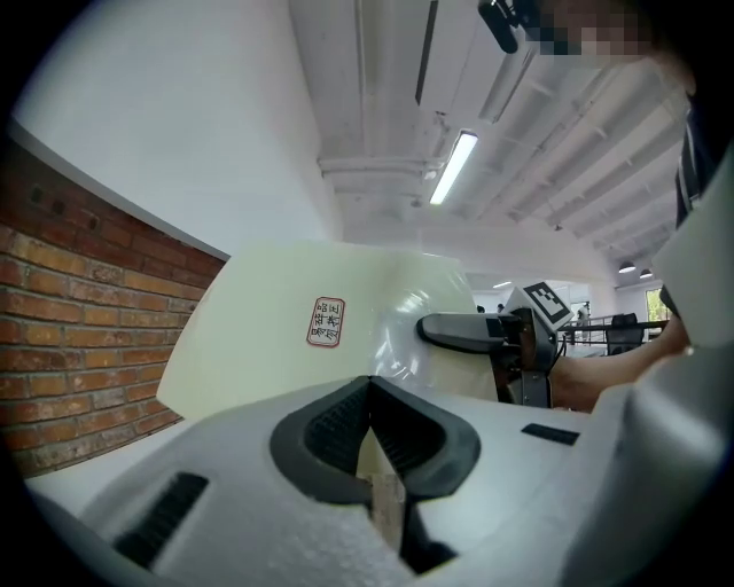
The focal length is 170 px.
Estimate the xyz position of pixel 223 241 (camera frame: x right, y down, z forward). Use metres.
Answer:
(-0.553, -0.203, 0.543)

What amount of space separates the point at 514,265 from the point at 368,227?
11.322 ft

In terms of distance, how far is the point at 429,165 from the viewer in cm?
156.0

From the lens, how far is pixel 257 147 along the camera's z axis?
62.4 cm

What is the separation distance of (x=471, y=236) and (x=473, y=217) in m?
0.424

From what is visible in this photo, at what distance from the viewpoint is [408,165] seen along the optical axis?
5.229 ft

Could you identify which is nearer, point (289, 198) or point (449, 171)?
point (289, 198)

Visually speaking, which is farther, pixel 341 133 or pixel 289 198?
pixel 341 133

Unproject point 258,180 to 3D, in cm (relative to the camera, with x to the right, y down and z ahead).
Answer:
(-54.4, -57.2, 70.1)

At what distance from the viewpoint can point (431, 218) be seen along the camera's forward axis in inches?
129.68

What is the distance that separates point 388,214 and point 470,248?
190.5cm

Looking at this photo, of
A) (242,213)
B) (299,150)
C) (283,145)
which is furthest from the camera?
(299,150)

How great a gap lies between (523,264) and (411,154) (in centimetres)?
365.4

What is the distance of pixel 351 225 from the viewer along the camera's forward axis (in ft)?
11.032

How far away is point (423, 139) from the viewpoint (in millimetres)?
1577

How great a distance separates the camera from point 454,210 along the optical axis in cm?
299.8

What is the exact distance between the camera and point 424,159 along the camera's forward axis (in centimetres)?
150.9

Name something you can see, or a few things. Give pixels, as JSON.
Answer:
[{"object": "folder", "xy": [276, 344]}]
